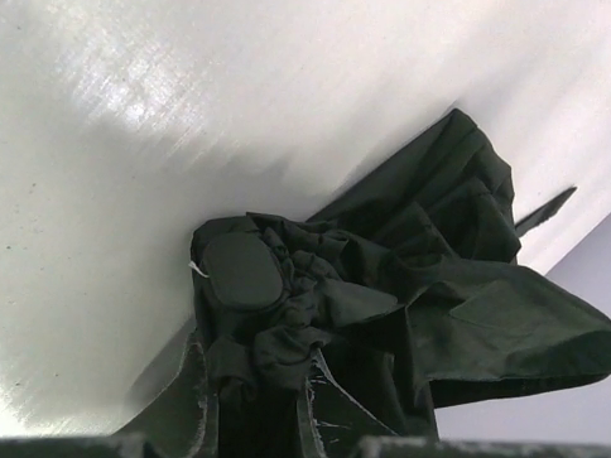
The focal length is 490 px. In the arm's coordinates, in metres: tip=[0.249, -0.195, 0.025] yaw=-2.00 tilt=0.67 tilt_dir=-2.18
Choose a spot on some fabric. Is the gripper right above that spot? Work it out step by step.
Fabric: at (407, 287)
Where the gripper would land: (220, 298)
Error right in the picture: about 0.053 m
Error up in the picture: about -0.003 m
Picture right, in the arm's axes = (cos(yaw), sin(yaw)) = (cos(-2.00), sin(-2.00)) = (-0.416, -0.909)
Picture up, in the arm's axes = (-sin(yaw), cos(yaw)) = (0.909, -0.416)
Move = error right * picture right + error up * picture up = 0.053 * (-0.416, -0.909) + (-0.003) * (0.909, -0.416) = (-0.025, -0.047) m
Target = tip + move = (0.249, -0.195) + (-0.025, -0.047) = (0.224, -0.242) m
Length of the move = sqrt((-0.025)^2 + (-0.047)^2) = 0.053 m
Lined up (within 0.02 m)? 0.053 >= 0.02, so no
